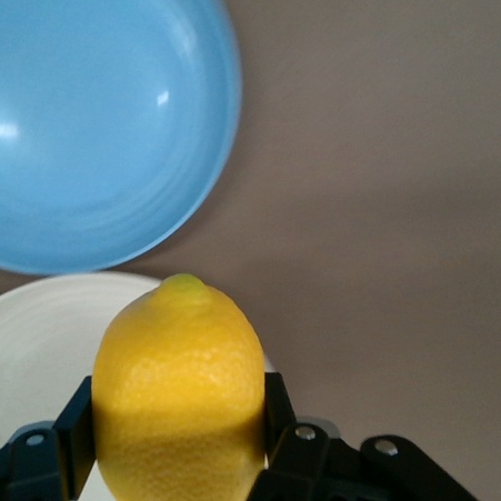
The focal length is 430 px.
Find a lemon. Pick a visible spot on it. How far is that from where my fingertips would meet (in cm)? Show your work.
Where the fingertips would meet: at (182, 392), depth: about 16.4 cm
Lemon: at (179, 373), depth: about 13.2 cm
Forward = object depth - fingertip depth = 13.2 - 16.4 = -3.2 cm
Right of the fingertips: about 0.1 cm
Down from the fingertips: about -1.7 cm
Distance = sqrt(forward^2 + right^2 + down^2) = sqrt((-3.2)^2 + 0.1^2 + (-1.7)^2) = 3.6 cm
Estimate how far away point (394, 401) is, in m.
0.29
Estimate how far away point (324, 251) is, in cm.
27.4
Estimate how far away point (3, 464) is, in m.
0.11
